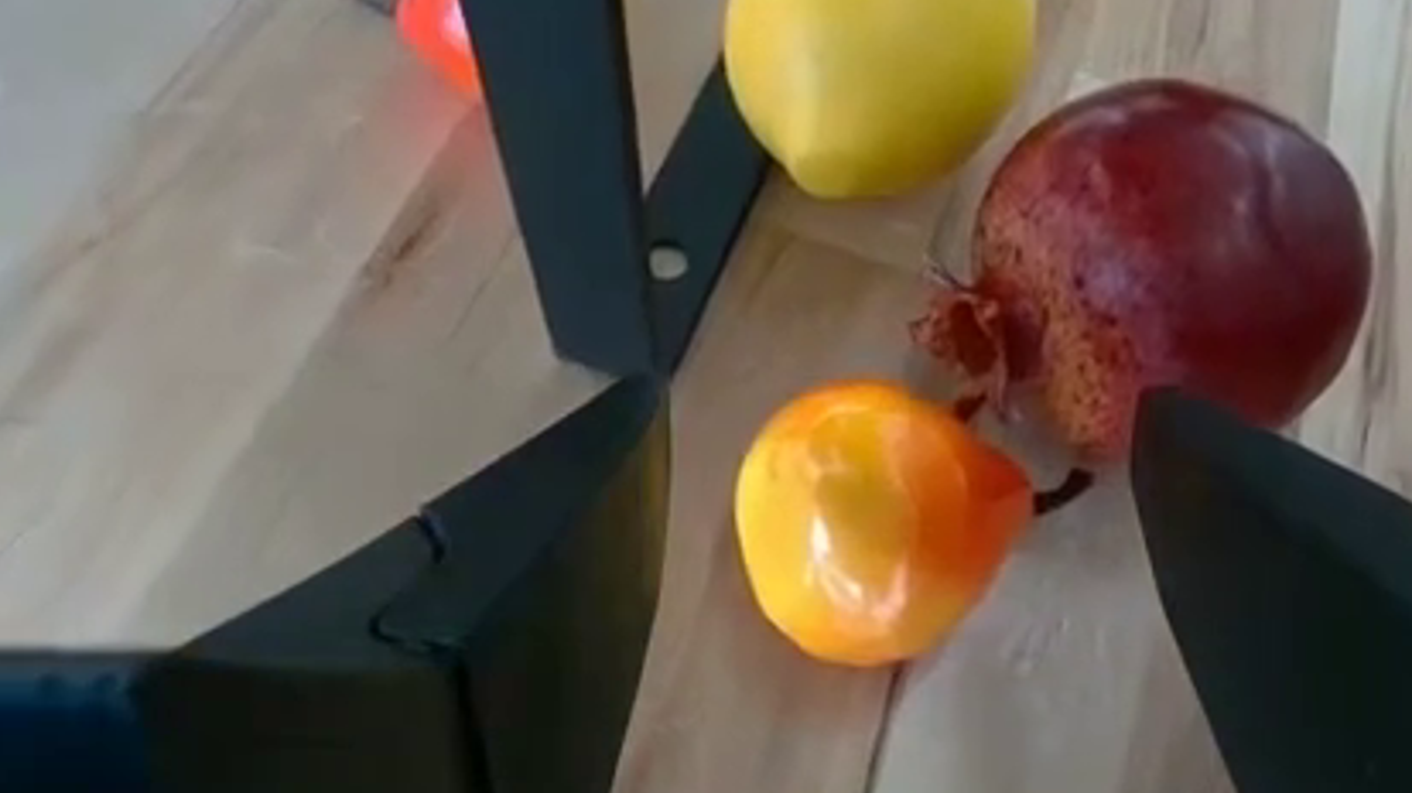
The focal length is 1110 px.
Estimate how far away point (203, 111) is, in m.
0.166
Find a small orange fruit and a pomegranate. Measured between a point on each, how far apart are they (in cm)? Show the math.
Small orange fruit: pixel (880, 504), depth: about 12.3 cm
Pomegranate: pixel (1167, 268), depth: about 12.6 cm
Offset across the image: about 4.2 cm
Depth offset = 12.6 - 12.3 = 0.3 cm
Straight-line distance = sqrt(offset across the image^2 + depth offset^2) = sqrt(4.2^2 + 0.3^2) = 4.2 cm
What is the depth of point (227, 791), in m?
0.038
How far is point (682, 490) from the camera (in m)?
0.142
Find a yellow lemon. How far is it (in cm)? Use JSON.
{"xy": [880, 15], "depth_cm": 14.6}
